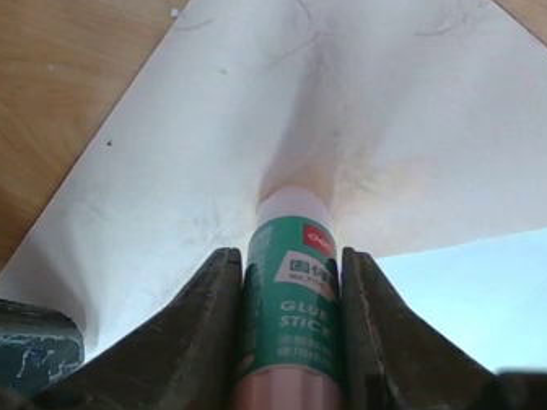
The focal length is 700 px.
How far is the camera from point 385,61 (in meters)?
0.154

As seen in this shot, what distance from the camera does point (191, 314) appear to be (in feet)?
0.345

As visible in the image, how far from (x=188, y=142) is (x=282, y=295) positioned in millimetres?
53

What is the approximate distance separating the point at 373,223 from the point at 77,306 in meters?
0.080

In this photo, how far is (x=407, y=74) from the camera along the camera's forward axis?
6.08 inches

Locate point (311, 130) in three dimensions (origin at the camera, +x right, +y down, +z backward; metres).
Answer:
(0.009, -0.017, -0.161)

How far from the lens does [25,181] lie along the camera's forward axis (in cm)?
16.9

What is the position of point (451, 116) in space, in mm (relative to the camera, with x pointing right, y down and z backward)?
(41, -20, -158)

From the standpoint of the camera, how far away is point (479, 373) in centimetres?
8.4

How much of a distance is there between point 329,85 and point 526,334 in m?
0.086

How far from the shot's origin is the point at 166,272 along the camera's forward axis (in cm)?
17.8

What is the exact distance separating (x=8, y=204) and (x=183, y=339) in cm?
9.4

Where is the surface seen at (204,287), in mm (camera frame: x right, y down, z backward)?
(-12, 14, -119)

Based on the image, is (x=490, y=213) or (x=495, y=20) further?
(x=490, y=213)

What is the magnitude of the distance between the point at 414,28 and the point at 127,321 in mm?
103

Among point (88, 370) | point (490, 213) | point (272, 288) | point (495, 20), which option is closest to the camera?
point (88, 370)

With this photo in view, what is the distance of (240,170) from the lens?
16.5 centimetres

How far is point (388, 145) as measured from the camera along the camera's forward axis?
6.38 inches

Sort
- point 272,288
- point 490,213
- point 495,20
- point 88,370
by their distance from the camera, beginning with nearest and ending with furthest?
point 88,370 < point 272,288 < point 495,20 < point 490,213

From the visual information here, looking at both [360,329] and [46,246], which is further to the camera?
[46,246]

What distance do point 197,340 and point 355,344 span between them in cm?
2.2

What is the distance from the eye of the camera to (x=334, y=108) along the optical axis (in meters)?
0.159

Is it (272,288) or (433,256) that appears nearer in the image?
(272,288)
